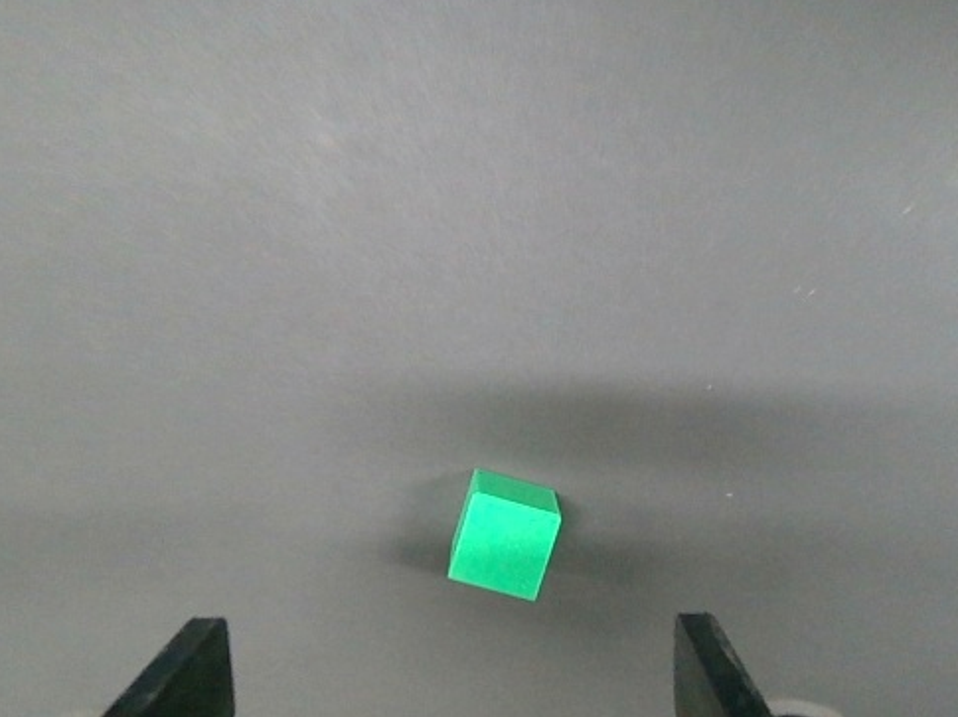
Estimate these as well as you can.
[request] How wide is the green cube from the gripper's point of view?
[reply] 3.6 cm
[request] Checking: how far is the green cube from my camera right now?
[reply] 28.1 cm
